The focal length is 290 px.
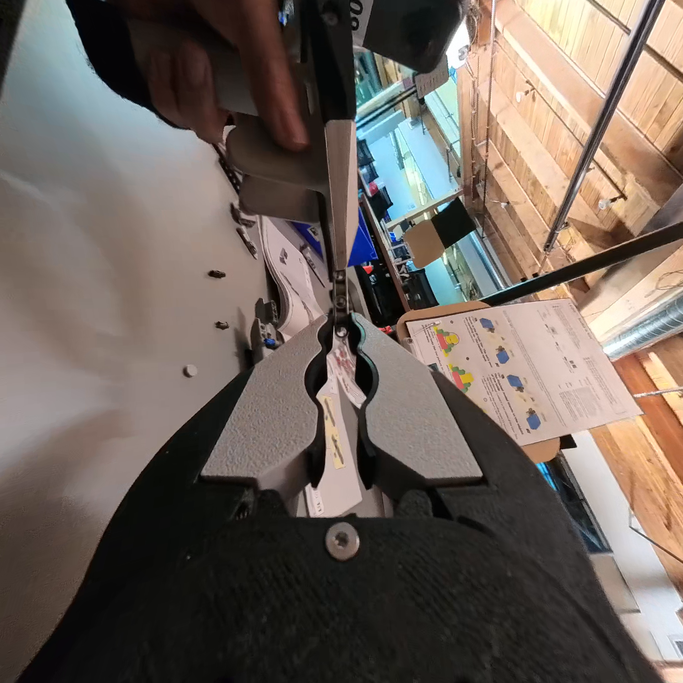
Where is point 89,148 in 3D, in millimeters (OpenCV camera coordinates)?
(-163, -125, 185)

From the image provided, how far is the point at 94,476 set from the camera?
0.412 ft

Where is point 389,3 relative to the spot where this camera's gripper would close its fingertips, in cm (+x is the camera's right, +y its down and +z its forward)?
(2.7, -17.4, 0.7)

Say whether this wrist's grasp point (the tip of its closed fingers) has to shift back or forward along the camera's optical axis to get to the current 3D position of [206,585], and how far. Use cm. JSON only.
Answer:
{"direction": "back", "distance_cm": 10.8}

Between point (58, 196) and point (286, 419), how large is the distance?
7.42 inches

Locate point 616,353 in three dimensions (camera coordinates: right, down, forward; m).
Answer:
(3.332, 0.149, 3.475)

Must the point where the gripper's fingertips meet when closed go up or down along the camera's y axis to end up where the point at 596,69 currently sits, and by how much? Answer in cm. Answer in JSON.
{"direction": "up", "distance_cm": 293.8}

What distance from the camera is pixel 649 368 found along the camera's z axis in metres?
3.818

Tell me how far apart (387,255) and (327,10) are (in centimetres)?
205.4

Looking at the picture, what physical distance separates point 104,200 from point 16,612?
0.203 m

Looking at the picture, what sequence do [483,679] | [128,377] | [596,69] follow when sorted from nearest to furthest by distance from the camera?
1. [483,679]
2. [128,377]
3. [596,69]

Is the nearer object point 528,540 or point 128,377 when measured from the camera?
point 528,540

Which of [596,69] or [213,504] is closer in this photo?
[213,504]

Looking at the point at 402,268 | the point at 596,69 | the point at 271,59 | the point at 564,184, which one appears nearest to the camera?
the point at 271,59

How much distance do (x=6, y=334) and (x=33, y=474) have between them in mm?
58

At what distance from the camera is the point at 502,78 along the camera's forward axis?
479.9 centimetres

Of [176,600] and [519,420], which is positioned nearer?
[176,600]

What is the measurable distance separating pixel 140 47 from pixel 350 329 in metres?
0.166

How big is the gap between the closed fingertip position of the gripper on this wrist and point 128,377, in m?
0.120

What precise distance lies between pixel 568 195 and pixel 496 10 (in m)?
2.864

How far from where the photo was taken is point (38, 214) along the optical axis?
0.144 metres

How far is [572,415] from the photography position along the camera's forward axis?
1.816ft

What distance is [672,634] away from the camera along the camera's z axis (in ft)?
15.137

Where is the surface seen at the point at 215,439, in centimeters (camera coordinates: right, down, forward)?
(-3.1, 2.4, 7.1)

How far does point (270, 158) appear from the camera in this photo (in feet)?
0.439

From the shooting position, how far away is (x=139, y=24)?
13.3 centimetres

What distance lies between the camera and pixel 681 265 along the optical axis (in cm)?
242.3
